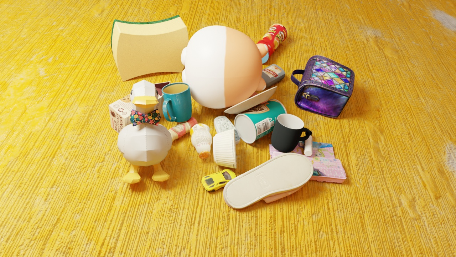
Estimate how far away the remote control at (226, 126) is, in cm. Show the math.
Opposite edges: (214, 118), (239, 141)
Actual size across the line of sight ≈ 10.9 cm
Size in pixels = √((239 − 214)² + (141 − 118)²) = 34 px
Focal length ≈ 330 px
Depth = focal length × actual size / size in pixels = 330 × 10.9 / 34 = 105.8 cm
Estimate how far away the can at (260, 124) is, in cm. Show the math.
Opposite edges: (237, 132), (286, 109)
Actual size across the line of sight ≈ 17.4 cm
Size in pixels = √((286 − 237)² + (132 − 109)²) = 54 px
Depth = focal length × actual size / size in pixels = 330 × 17.4 / 54 = 106.3 cm
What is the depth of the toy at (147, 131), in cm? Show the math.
Opposite edges: (146, 80), (153, 180)
Actual size across the line of sight ≈ 26.2 cm
Size in pixels = √((153 − 146)² + (180 − 80)²) = 100 px
Depth = focal length × actual size / size in pixels = 330 × 26.2 / 100 = 86.5 cm
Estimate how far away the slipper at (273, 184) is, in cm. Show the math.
Opposite edges: (226, 203), (310, 161)
Actual size across the line of sight ≈ 26.7 cm
Size in pixels = √((310 − 226)² + (203 − 161)²) = 94 px
Depth = focal length × actual size / size in pixels = 330 × 26.7 / 94 = 93.7 cm
